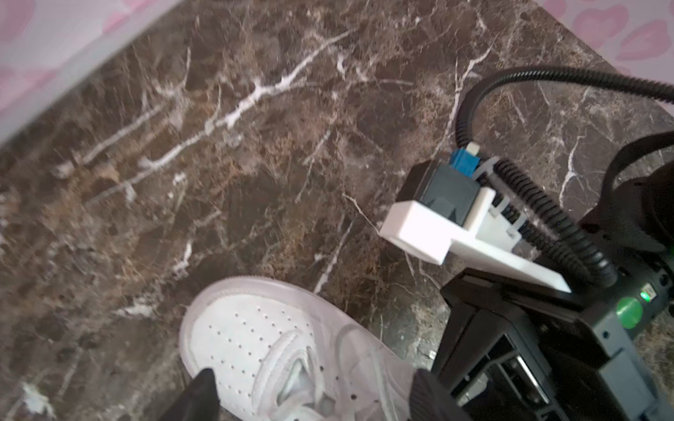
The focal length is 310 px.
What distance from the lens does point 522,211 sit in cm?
18.1

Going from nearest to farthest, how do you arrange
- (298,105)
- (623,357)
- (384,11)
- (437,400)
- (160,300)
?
(437,400), (623,357), (160,300), (298,105), (384,11)

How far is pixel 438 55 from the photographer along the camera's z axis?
398mm

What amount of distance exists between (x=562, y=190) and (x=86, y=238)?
50.0 centimetres

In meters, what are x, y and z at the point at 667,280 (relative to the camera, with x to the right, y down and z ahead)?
(0.171, 0.034, 0.179)

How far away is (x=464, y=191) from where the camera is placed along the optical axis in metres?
0.168

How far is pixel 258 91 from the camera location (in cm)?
31.8

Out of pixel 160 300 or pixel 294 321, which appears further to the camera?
pixel 160 300

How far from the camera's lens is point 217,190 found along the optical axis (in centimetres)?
28.3

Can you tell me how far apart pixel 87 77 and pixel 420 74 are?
349 mm

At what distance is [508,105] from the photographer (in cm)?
40.8

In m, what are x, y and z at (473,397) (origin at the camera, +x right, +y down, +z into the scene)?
(0.083, 0.108, 0.202)

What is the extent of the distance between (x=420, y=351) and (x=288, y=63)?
11.93 inches

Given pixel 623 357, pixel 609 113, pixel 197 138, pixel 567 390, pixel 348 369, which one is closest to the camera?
pixel 623 357

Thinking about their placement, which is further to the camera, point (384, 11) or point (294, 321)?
point (384, 11)

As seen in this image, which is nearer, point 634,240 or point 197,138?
point 634,240

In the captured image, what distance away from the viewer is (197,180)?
0.917 ft

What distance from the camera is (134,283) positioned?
0.246 metres

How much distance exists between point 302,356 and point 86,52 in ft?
1.079

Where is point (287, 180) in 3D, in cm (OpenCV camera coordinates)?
(-5.0, -2.7, 30.3)

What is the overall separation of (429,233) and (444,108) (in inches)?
10.20

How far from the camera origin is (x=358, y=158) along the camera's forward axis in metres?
0.331
